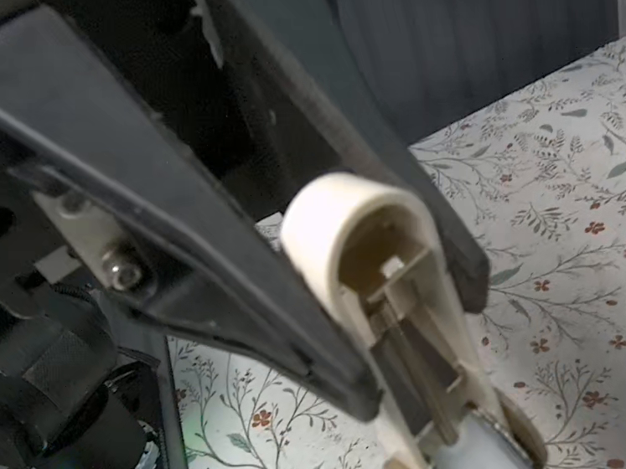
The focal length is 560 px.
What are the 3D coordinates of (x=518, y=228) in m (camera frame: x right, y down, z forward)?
(0.190, -0.006, 0.496)

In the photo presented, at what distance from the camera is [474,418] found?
112 mm

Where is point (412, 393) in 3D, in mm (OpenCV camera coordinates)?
(19, 28, 101)

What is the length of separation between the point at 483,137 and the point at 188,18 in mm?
573

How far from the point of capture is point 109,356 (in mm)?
390

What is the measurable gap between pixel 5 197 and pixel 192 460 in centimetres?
34.3

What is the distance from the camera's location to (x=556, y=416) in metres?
0.331

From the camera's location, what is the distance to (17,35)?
0.103 meters

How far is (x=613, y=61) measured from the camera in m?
0.679

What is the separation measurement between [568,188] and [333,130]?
476 mm

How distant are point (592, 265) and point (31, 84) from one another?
42.0cm

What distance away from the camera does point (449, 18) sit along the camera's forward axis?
0.711 meters

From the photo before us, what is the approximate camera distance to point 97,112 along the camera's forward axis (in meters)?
0.098

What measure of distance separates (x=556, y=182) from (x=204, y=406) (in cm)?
37.3

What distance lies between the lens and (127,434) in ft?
1.391

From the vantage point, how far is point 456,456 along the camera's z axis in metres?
0.109

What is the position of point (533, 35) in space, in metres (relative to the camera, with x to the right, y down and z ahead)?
(0.303, -0.254, 0.750)
